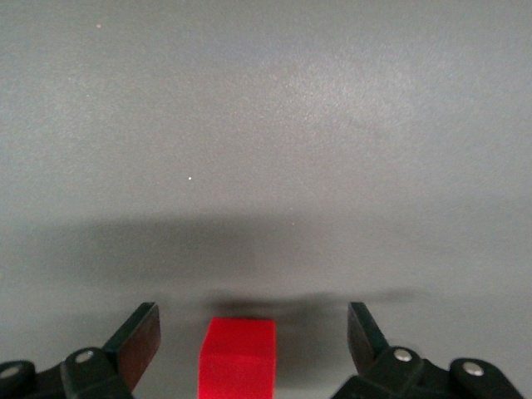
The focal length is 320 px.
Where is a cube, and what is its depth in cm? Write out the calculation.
Position in the image: (238, 358)
Opposite edges: (199, 358), (276, 358)
Size in pixels = 276 − 199 = 77 px
Actual size ≈ 3.4 cm
Distance = focal length × actual size / size in pixels = 320 × 3.4 / 77 = 14.1 cm
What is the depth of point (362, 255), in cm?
17.8
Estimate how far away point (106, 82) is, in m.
0.165
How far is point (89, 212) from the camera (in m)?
0.171
